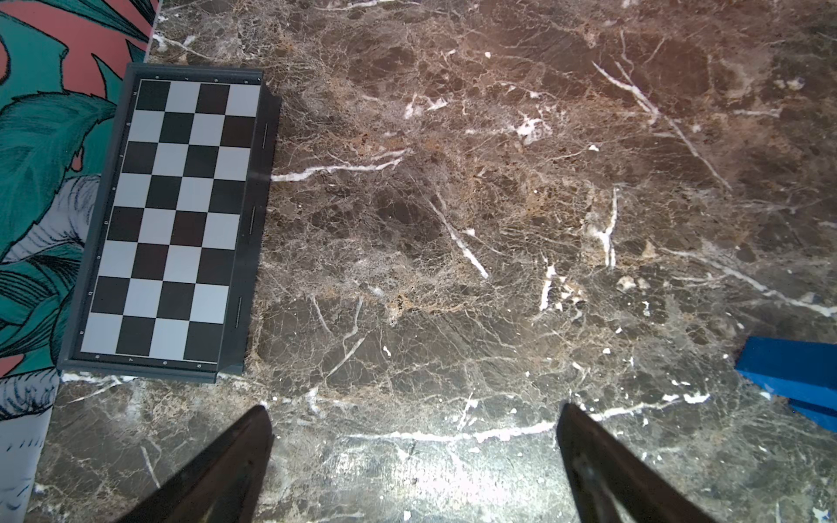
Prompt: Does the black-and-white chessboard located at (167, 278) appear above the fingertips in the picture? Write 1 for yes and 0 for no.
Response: 1

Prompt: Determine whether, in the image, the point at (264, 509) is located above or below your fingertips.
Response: below

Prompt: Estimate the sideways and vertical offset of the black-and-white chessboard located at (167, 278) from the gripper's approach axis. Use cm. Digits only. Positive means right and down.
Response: -19.5, 3.5

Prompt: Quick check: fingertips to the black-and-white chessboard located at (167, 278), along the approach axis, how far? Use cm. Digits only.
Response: 13.9

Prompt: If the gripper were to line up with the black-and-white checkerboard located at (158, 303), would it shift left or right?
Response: left

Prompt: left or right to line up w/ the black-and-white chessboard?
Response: left

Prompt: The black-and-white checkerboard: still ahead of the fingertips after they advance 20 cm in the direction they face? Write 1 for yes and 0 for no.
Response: 0

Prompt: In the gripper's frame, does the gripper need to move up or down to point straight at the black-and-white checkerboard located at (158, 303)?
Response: down

